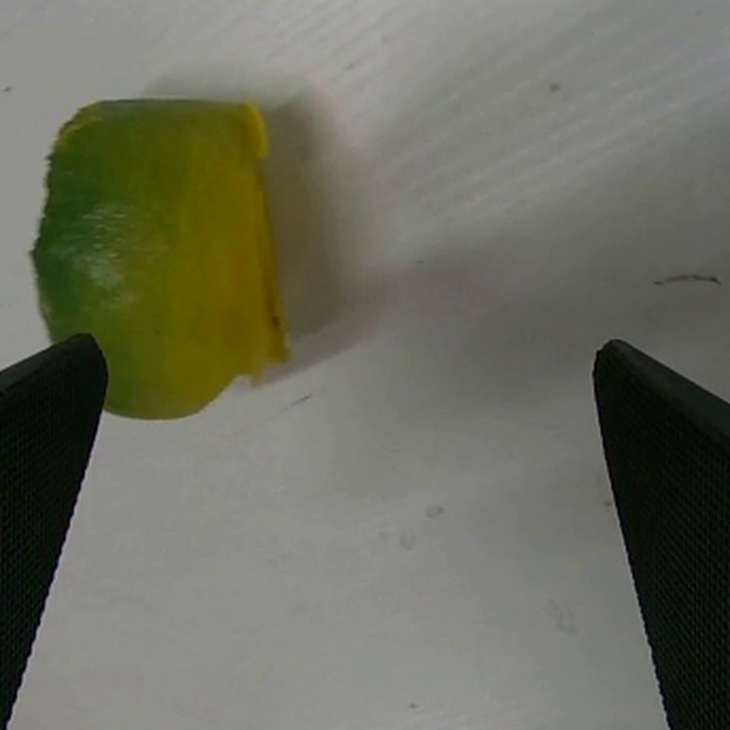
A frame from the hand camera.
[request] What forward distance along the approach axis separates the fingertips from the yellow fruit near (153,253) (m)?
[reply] 0.029 m
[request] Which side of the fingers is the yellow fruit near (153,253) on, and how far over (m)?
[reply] Left 0.042 m
